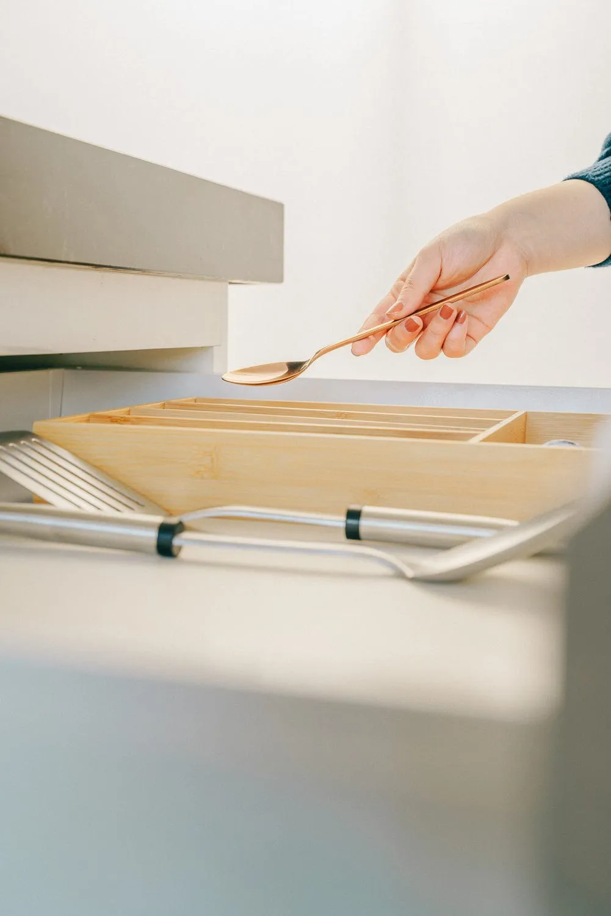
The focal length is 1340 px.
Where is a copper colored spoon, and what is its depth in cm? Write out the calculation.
Location: (300, 367)
Opposite edges: (225, 381), (508, 276)
Size in the image = sqrt((508 - 225)^2 + (381 - 276)^2) = 302 px
Actual size: about 18.7 cm
Distance from the camera = focal length * actual size / size in the image = 1340 * 18.7 / 302 = 83.0 cm
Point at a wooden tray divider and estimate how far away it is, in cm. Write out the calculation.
Location: (273, 425)
Opposite edges: (89, 417), (477, 430)
Size in the image = sqrt((477 - 89)^2 + (430 - 417)^2) = 388 px
Actual size: about 22.6 cm
Distance from the camera = focal length * actual size / size in the image = 1340 * 22.6 / 388 = 78.1 cm
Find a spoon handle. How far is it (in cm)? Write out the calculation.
Location: (417, 312)
Opposite edges: (316, 355), (508, 276)
Size in the image = sqrt((508 - 316)^2 + (355 - 276)^2) = 208 px
Actual size: about 13.3 cm
Distance from the camera = focal length * actual size / size in the image = 1340 * 13.3 / 208 = 85.7 cm
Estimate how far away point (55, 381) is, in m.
0.97
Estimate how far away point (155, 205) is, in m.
0.88
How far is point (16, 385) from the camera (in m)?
0.91
